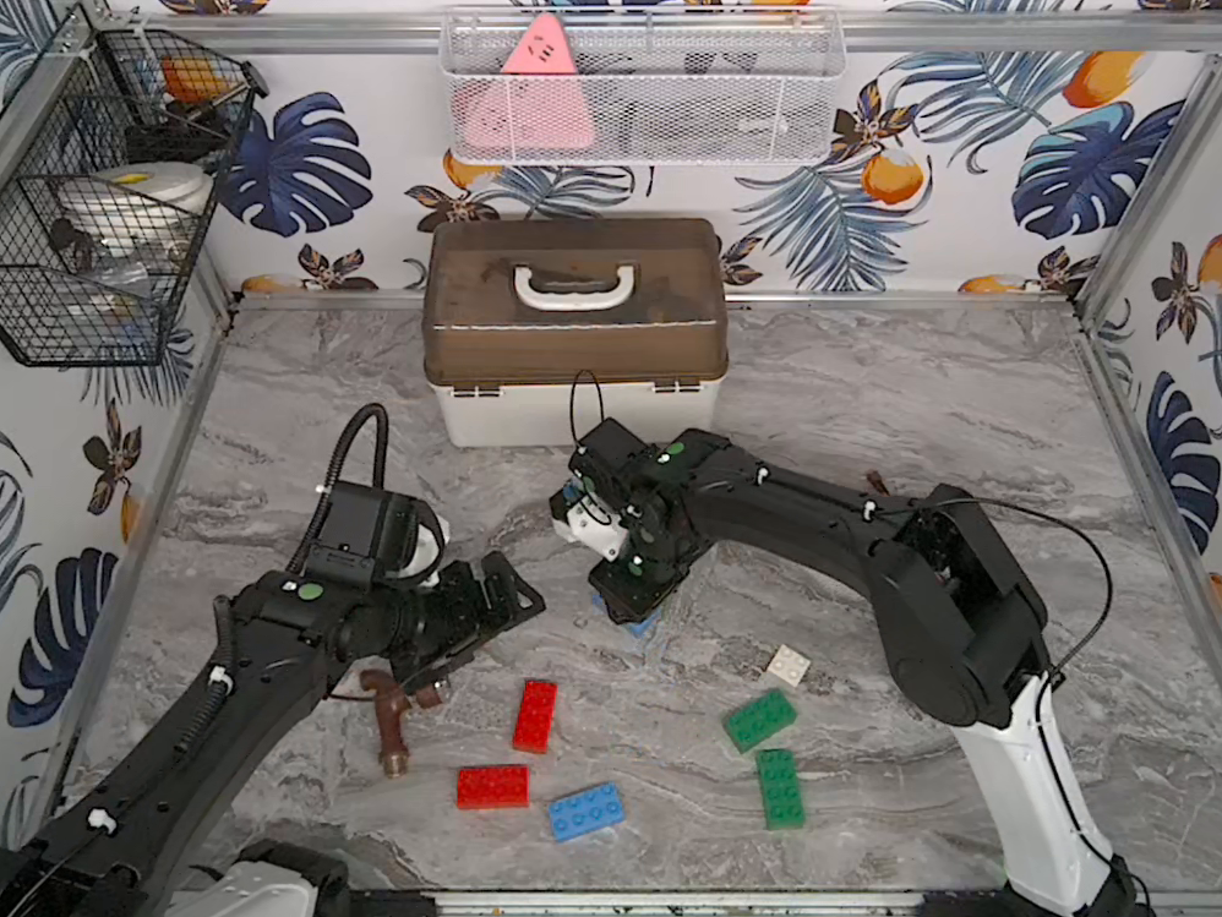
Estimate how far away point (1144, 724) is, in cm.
88.1
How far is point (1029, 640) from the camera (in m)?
0.586
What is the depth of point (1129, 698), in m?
0.898
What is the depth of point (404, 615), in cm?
70.1
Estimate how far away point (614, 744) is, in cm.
87.1
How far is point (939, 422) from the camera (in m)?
1.118
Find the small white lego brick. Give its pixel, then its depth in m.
(787, 664), 0.904 m
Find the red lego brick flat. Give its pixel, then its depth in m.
(476, 784), 0.832 m
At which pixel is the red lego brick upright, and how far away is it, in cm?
(532, 722), 86.7 cm
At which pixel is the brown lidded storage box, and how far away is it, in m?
(514, 351), 0.972 m
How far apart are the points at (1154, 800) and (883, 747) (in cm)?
24.2
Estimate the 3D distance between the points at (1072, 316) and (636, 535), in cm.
79.5
